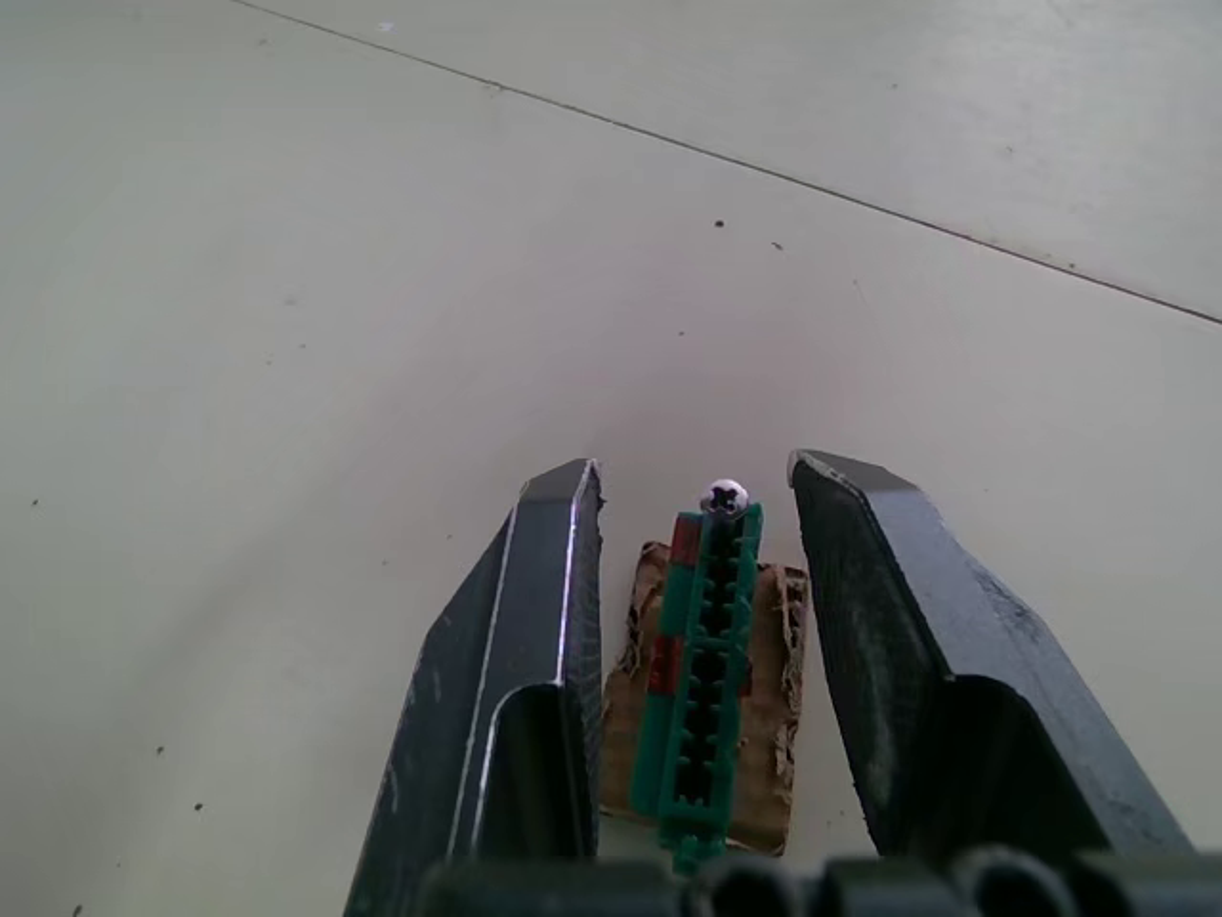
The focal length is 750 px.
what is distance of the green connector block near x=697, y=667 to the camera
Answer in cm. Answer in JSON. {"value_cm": 9}
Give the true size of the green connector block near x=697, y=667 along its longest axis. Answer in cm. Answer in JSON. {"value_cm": 4}
